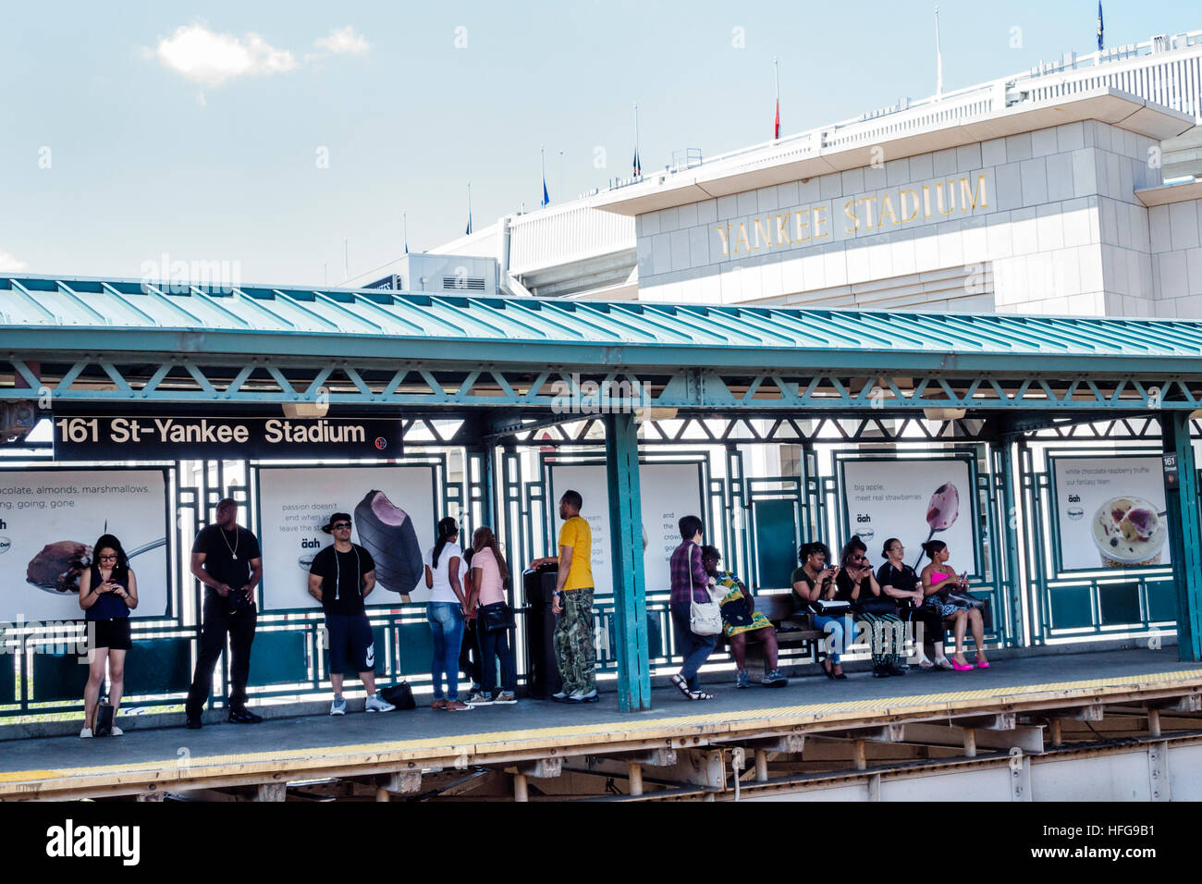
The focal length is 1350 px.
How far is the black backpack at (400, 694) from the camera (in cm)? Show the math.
Edges: (380, 695), (413, 695)
Physical size ≈ 30.9 cm
Size in pixels = 413 - 380 = 33 px
Distance = focal length · physical size / size in pixels = 1350 · 30.9 / 33 = 1264.1 cm
